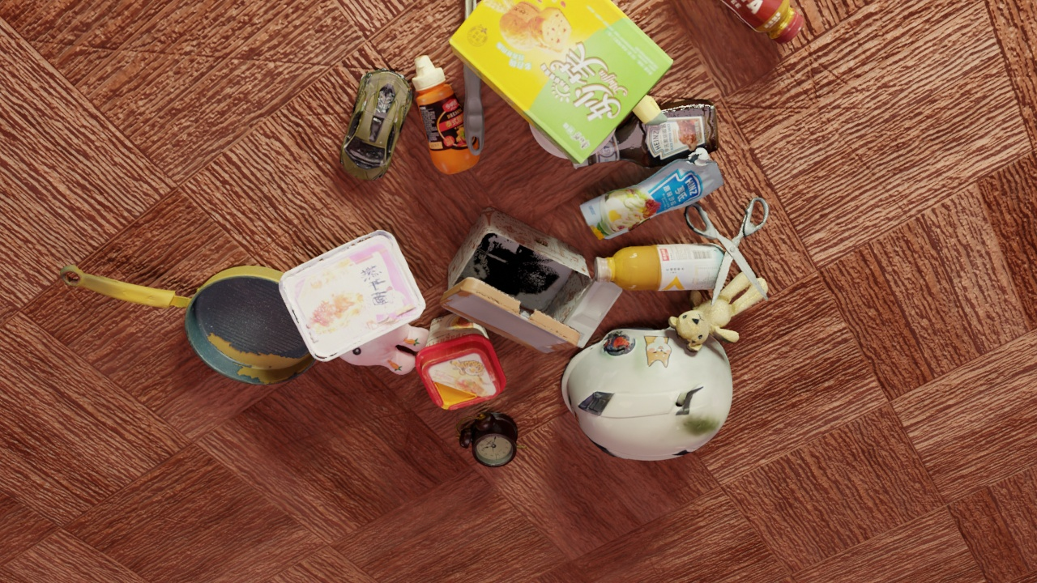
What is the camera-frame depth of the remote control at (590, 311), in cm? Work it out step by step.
Edges: (617, 285), (576, 345)
Actual size parallel to the image plane ~ 11.2 cm
Size in pixels = sqrt((617 - 576)**2 + (345 - 285)**2) = 73 px
Focal length ~ 740 px
Depth = focal length * actual size / size in pixels = 740 * 11.2 / 73 = 113.5 cm
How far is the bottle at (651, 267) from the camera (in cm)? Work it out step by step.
Edges: (595, 266), (720, 266)
Actual size parallel to the image plane ~ 18.4 cm
Size in pixels = 720 - 595 = 125 px
Depth = focal length * actual size / size in pixels = 740 * 18.4 / 125 = 108.9 cm
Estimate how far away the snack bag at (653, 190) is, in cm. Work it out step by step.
Edges: (588, 226), (717, 164)
Actual size parallel to the image plane ~ 19.8 cm
Size in pixels = sqrt((717 - 588)**2 + (226 - 164)**2) = 143 px
Depth = focal length * actual size / size in pixels = 740 * 19.8 / 143 = 102.5 cm
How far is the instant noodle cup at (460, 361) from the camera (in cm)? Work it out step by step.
Edges: (438, 317), (473, 404)
Actual size parallel to the image plane ~ 14.0 cm
Size in pixels = sqrt((473 - 438)**2 + (404 - 317)**2) = 94 px
Depth = focal length * actual size / size in pixels = 740 * 14.0 / 94 = 110.2 cm
